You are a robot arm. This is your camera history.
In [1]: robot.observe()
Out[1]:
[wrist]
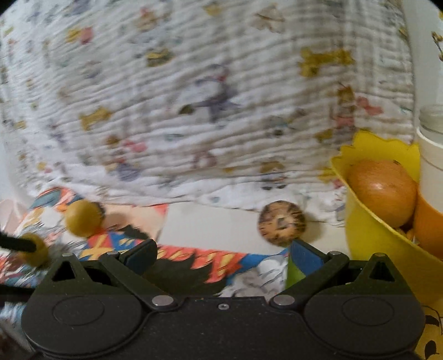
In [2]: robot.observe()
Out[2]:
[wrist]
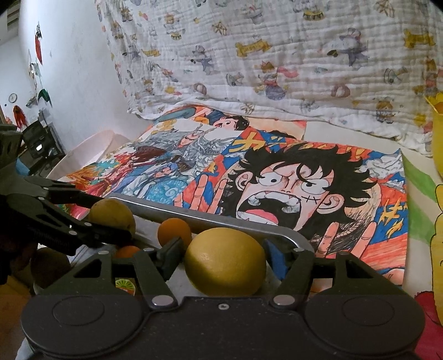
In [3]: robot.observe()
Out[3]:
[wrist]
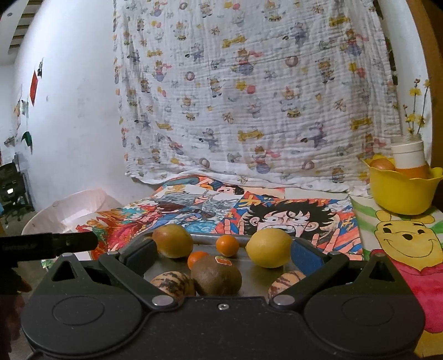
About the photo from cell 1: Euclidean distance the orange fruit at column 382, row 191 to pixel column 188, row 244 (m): 0.211
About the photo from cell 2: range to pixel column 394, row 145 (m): 0.247
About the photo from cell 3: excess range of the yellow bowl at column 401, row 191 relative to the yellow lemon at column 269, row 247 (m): 0.040
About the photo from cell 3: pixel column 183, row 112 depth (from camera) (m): 0.635
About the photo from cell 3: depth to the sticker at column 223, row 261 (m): 0.224
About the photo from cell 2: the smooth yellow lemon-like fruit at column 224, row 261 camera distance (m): 0.113
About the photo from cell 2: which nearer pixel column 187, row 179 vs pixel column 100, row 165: pixel column 187, row 179
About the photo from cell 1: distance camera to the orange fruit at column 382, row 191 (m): 0.125
